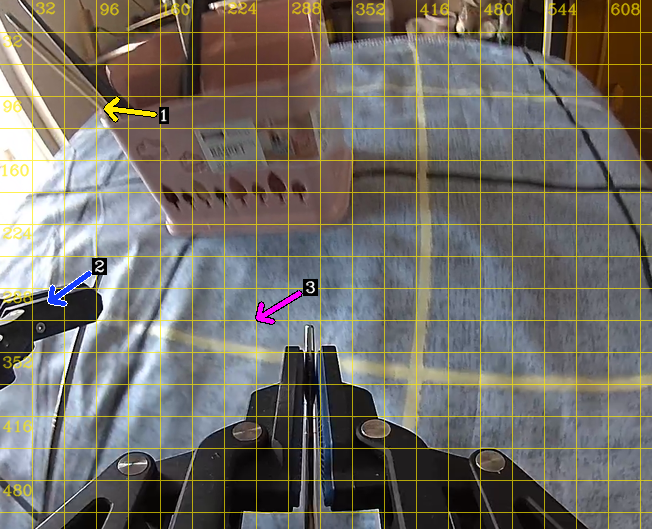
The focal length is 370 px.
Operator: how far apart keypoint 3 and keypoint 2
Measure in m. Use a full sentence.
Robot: From keypoint 3 to keypoint 2 it is 0.118m.
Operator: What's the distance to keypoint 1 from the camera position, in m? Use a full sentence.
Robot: The camera's distance to keypoint 1 comes out to 0.196m.
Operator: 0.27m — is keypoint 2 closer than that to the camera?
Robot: Yes
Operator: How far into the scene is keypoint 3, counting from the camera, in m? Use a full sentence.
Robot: Seen from the camera, keypoint 3 lies at a depth of 0.212m.
